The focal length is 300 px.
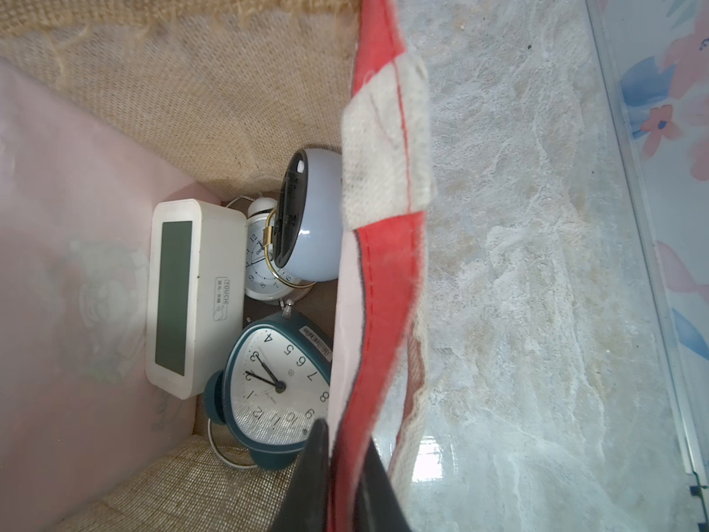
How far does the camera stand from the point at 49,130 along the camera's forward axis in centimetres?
15.2

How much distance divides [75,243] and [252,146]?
0.133 m

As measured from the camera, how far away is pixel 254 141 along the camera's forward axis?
0.200m

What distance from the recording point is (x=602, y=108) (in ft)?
1.117

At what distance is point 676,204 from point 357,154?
402mm

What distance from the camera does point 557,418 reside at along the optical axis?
0.988 ft

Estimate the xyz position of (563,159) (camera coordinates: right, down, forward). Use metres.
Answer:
(0.230, -0.109, 0.334)

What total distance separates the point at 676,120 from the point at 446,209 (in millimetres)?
238

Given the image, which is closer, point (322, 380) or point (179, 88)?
point (179, 88)

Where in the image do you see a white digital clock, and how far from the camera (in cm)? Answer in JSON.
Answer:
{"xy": [186, 295], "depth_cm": 23.1}

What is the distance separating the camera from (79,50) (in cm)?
11.4

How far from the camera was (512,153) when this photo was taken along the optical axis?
337 mm

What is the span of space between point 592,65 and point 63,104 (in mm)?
488

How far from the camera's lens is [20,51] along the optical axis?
0.371ft

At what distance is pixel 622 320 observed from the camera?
311mm

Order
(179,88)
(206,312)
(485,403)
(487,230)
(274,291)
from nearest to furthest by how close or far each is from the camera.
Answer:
1. (179,88)
2. (206,312)
3. (274,291)
4. (485,403)
5. (487,230)

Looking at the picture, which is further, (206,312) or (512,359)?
(512,359)

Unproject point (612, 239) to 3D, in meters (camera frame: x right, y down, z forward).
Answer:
(0.272, -0.026, 0.321)
